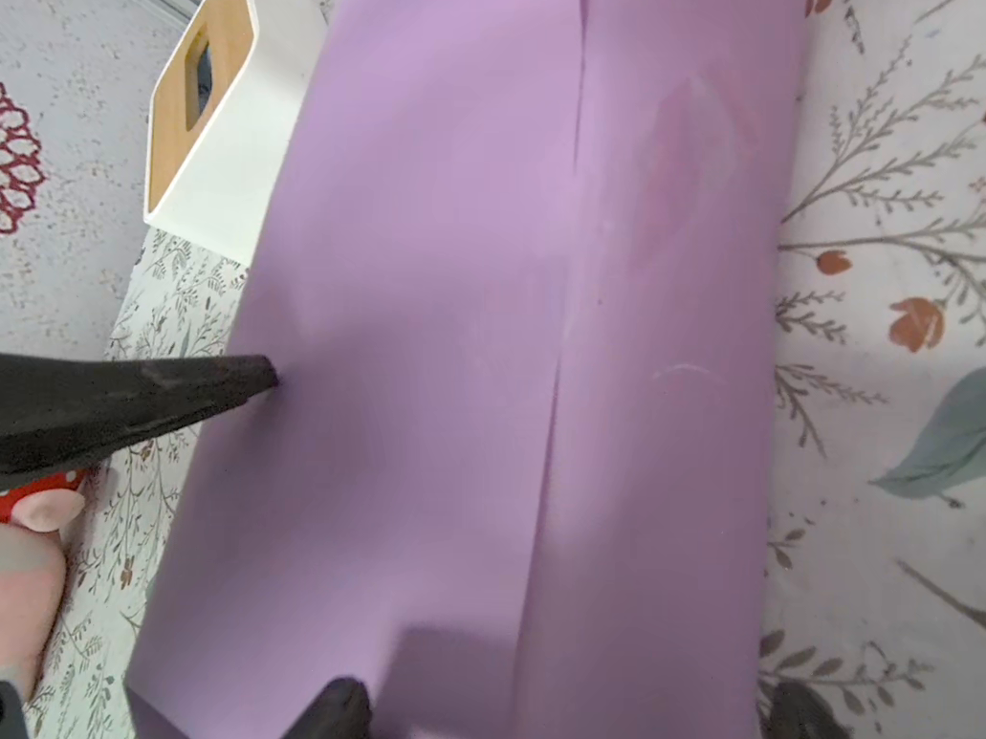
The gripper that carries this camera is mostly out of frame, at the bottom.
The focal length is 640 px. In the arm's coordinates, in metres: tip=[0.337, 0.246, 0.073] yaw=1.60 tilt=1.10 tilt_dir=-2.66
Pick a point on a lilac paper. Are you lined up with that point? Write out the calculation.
Lilac paper: pixel (476, 521)
Where the gripper would land, going straight down: (572, 722)
Error right in the image ≈ -0.004 m
Error up in the image ≈ 0.025 m
Image right, in the arm's axes = (cos(yaw), sin(yaw)) = (cos(1.60), sin(1.60)) = (-0.029, 1.000)
Image up, in the arm's axes = (-sin(yaw), cos(yaw)) = (-1.000, -0.029)
Move = error right × image right + error up × image up = -0.004 × (-0.029, 1.000) + 0.025 × (-1.000, -0.029) = (-0.025, -0.005) m
New position = tip + move = (0.337, 0.246) + (-0.025, -0.005) = (0.312, 0.241) m
Length of the move = √((-0.025)² + (-0.005)²) = 0.025 m
Lined up (within 0.02 m)? 0.025 ≥ 0.02, so no
